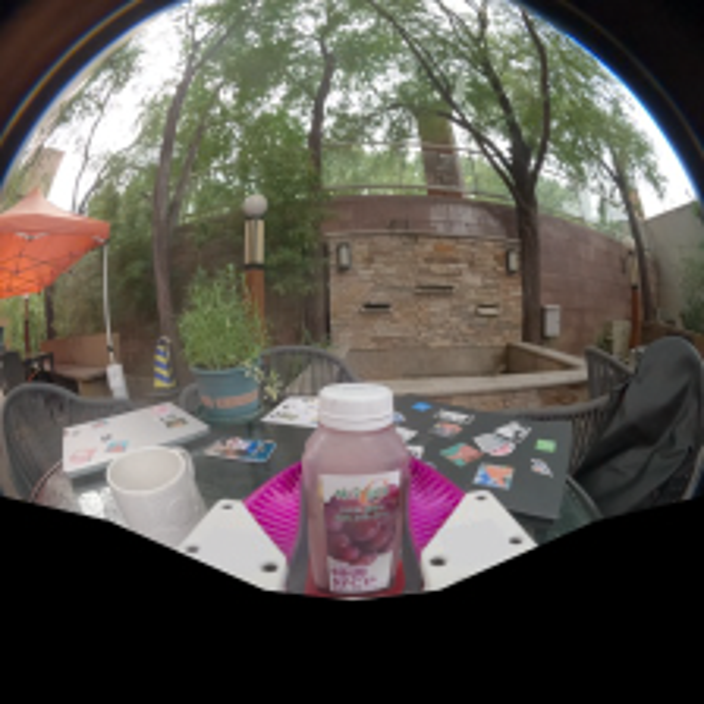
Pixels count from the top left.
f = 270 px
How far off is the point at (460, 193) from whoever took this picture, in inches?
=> Somewhere near 111.4 in.
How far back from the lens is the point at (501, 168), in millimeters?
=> Maybe 2606 mm.
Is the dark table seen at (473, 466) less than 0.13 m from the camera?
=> No.
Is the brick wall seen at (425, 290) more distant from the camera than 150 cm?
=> Yes.
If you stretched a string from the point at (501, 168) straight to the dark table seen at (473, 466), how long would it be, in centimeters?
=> Estimated: 389.7 cm.
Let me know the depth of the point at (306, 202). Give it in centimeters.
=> Maybe 255.8 cm.
